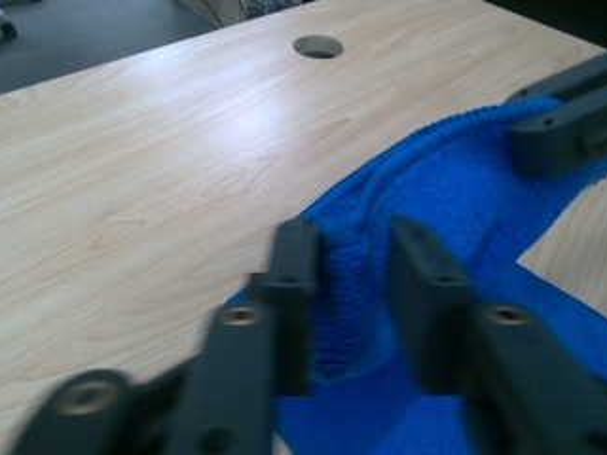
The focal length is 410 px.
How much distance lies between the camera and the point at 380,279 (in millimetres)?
105

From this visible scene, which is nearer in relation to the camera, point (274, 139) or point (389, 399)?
point (389, 399)

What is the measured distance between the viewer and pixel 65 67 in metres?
1.44

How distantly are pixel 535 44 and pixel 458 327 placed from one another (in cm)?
46.5

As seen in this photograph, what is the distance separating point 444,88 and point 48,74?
1.48 m

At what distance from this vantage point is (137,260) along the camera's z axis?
225 millimetres

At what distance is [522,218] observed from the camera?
150 millimetres

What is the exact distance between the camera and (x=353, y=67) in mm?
375

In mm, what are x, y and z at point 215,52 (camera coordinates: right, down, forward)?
(-82, -162, 381)

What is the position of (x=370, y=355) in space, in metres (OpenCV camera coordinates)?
(0.018, 0.035, 0.111)

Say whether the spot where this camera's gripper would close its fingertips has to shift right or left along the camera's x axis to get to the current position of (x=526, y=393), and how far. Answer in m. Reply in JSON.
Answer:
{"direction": "right", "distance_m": 0.018}

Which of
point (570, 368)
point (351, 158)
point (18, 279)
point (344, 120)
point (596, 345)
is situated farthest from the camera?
point (344, 120)

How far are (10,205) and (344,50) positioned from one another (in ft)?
1.00

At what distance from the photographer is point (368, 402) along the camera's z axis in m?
0.17

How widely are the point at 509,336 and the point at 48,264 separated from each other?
0.23 m

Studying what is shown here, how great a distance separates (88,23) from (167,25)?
31.2 cm

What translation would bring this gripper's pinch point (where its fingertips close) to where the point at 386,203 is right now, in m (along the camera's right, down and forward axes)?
(0.012, -0.014, 0.002)

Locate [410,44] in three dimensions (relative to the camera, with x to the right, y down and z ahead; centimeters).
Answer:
(10.8, -18.4, 41.2)

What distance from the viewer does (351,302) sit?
0.10m

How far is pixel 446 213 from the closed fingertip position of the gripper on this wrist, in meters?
0.04

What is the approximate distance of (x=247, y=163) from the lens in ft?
0.92

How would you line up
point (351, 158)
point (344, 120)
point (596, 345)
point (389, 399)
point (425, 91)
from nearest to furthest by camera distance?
point (389, 399), point (596, 345), point (351, 158), point (344, 120), point (425, 91)

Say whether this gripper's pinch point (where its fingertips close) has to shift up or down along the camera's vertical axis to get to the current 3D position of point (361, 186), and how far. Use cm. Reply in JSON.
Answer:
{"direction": "up", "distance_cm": 1.9}

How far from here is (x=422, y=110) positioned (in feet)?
1.10

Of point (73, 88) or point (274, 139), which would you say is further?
point (73, 88)

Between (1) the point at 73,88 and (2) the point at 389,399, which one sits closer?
(2) the point at 389,399

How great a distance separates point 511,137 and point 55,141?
0.29m
